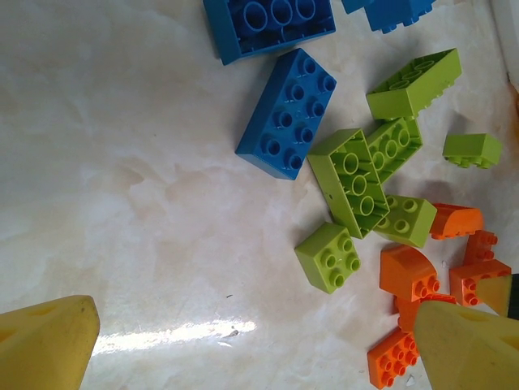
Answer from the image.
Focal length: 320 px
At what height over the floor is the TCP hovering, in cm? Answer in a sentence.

The tips are 8.4 centimetres up.

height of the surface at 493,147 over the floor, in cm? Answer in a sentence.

Its height is 3.2 centimetres.

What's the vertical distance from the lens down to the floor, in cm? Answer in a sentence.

The camera is at 15.9 centimetres.

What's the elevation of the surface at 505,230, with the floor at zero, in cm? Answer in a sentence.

Its height is 0.0 centimetres.

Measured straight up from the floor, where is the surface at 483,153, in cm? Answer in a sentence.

Its height is 3.2 centimetres.

